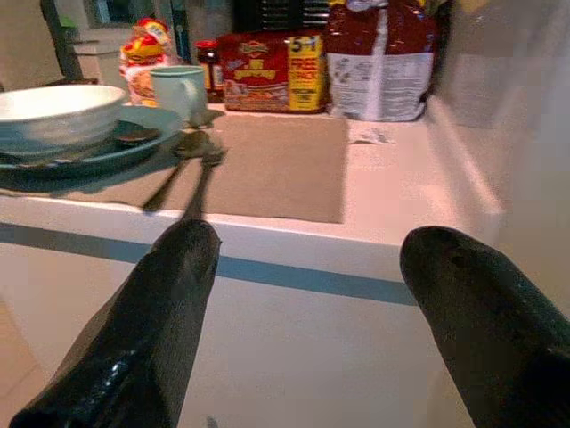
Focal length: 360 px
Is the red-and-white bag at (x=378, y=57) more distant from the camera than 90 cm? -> no
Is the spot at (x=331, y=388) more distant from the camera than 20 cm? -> yes
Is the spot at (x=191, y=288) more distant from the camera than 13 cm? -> no
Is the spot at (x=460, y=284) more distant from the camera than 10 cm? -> no
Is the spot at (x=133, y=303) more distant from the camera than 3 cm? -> yes
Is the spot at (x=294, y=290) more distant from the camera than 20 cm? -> yes
